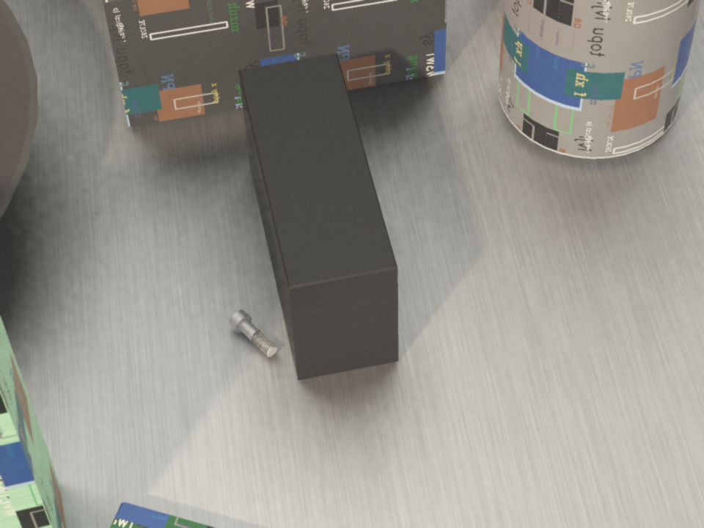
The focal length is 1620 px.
<question>The block at pixel [320, 217]: more than 96 centimeters from the lens or not?
1: No
2: Yes</question>
<answer>1</answer>
<question>Do you think point [54, 55] or the bolt at pixel [251, 331] is closer to the camera?
1: point [54, 55]
2: the bolt at pixel [251, 331]</question>
<answer>2</answer>
<question>How far is point [434, 232] located from the bolt at pixel [251, 331]?
1: 14.7 centimeters
2: 8.4 centimeters</question>
<answer>2</answer>
<question>Depth reading at point [362, 298]?
1: 101.8 centimeters
2: 55.4 centimeters</question>
<answer>2</answer>
